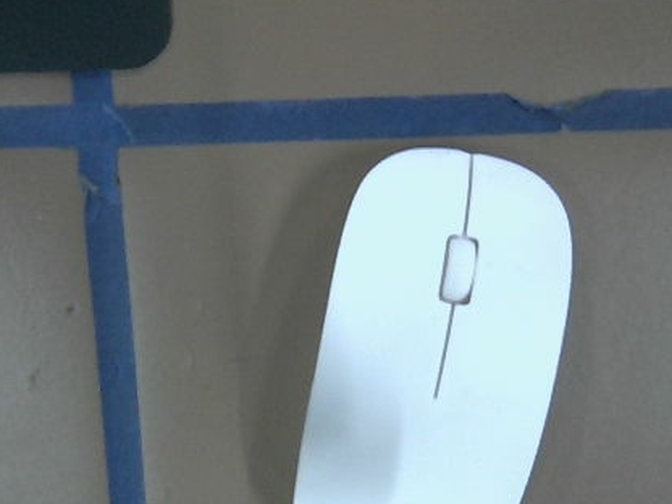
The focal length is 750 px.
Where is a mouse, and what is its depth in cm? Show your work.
Position in the image: (449, 289)
Endpoints: (320, 344), (552, 388)
Size in pixels = √((552 - 320)² + (388 - 344)²) = 236 px
Actual size ≈ 5.7 cm
Depth = focal length · actual size / size in pixels = 750 · 5.7 / 236 = 18.1 cm
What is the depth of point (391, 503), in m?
0.189
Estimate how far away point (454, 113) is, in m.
0.186
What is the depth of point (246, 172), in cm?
18.8
